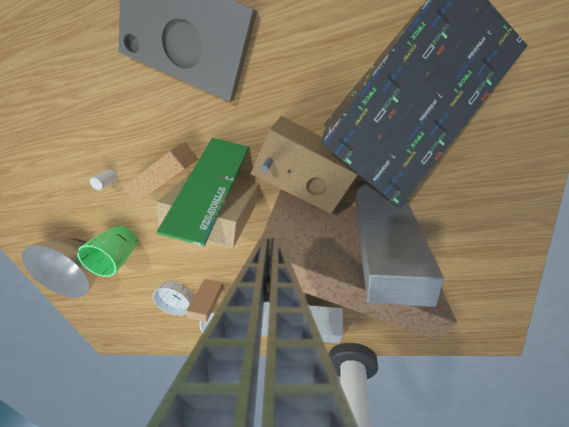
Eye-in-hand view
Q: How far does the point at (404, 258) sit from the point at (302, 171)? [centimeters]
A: 12
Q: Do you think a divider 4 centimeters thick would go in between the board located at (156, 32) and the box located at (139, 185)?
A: yes
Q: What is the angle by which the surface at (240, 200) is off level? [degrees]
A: 90
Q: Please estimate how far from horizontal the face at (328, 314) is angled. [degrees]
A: 59
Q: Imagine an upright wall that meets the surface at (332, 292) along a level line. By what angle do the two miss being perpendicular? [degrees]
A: 0
